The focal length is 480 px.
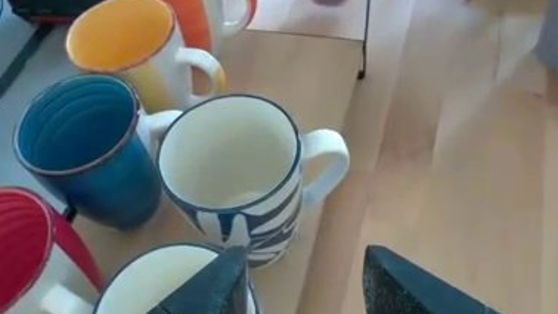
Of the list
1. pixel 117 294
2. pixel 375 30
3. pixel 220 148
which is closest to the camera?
pixel 117 294

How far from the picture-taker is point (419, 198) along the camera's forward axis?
1.379 ft

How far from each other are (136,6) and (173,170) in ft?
0.56

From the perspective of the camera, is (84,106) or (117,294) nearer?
(117,294)

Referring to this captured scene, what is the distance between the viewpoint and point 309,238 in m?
0.36

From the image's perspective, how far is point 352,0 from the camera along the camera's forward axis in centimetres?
58.4

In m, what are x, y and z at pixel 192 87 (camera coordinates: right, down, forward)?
(-0.071, -0.057, 0.393)

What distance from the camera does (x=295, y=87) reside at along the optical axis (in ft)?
1.48

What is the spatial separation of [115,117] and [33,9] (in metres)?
1.97

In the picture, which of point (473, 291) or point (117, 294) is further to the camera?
point (473, 291)

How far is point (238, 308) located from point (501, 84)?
1.542ft

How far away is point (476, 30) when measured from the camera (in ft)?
1.75

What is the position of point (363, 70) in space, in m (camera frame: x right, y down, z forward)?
(0.089, -0.091, 0.512)

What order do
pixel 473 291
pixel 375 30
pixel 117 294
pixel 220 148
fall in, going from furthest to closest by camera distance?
pixel 375 30 > pixel 473 291 > pixel 220 148 > pixel 117 294

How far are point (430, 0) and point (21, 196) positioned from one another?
48.3cm

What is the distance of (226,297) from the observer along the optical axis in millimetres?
76

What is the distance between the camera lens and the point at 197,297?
7.6cm

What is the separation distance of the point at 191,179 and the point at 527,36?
1.359 ft

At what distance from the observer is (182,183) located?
0.923ft

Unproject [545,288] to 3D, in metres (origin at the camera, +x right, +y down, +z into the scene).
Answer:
(0.202, 0.100, 0.364)

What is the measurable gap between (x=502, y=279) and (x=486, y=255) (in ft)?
0.07

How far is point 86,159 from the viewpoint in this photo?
1.180 ft

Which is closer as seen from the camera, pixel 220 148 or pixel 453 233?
pixel 220 148
